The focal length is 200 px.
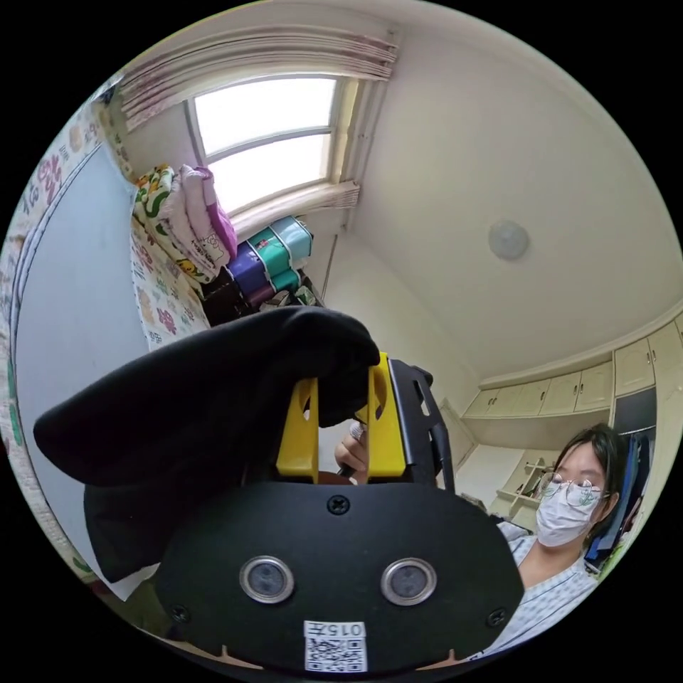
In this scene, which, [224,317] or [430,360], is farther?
[430,360]

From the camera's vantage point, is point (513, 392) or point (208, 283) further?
point (513, 392)

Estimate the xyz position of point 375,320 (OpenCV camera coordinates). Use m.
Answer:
(0.500, -0.452, 3.162)

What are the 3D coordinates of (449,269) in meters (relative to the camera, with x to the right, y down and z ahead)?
(1.454, -1.079, 2.397)

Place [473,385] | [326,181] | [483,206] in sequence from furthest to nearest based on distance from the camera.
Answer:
1. [473,385]
2. [326,181]
3. [483,206]

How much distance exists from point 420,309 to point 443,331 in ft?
1.890

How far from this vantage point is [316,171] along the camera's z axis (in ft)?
7.689

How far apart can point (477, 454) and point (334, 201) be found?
187.32 inches

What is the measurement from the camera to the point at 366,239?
3.376 metres

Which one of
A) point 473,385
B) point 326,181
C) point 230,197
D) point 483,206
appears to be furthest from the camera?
point 473,385

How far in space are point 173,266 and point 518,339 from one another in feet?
12.417

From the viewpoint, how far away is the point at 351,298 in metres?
3.206

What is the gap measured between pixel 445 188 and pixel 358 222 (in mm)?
1867

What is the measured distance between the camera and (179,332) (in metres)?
0.845

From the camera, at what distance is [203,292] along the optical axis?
172.4cm

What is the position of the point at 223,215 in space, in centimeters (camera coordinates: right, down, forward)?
(-104.9, -115.4, 131.9)

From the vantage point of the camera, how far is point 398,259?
121.78 inches

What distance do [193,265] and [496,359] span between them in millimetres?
3940

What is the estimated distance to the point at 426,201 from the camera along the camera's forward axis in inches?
76.59

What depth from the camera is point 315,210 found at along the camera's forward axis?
251.9cm

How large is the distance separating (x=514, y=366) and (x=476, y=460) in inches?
66.12

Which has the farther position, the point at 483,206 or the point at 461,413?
the point at 461,413

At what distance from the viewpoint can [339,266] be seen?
333.1 centimetres
